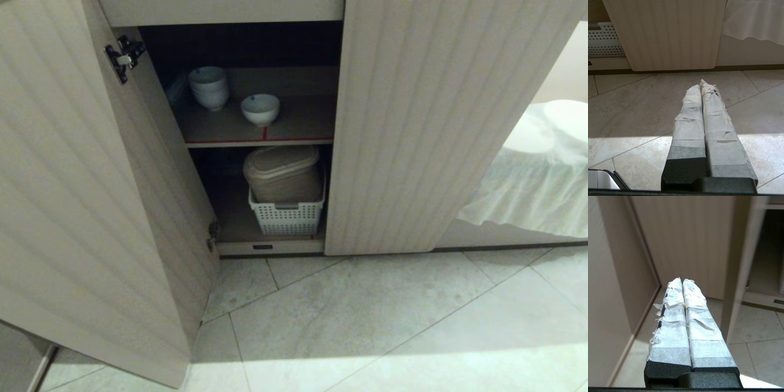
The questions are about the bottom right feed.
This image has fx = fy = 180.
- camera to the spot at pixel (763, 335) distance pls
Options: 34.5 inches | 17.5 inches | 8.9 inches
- 34.5 inches
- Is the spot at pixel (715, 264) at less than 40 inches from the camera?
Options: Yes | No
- Yes
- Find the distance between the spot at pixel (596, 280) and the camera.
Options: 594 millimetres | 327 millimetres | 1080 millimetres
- 594 millimetres
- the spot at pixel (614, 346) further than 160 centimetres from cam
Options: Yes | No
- No
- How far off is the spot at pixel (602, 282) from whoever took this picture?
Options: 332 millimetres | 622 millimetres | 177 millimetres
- 622 millimetres
